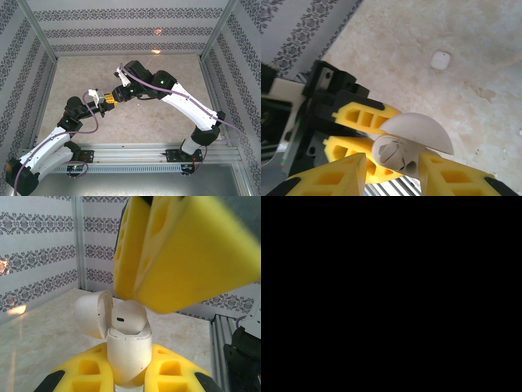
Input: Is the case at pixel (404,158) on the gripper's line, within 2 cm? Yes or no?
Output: yes
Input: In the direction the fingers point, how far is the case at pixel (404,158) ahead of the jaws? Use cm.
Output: about 0.6 cm
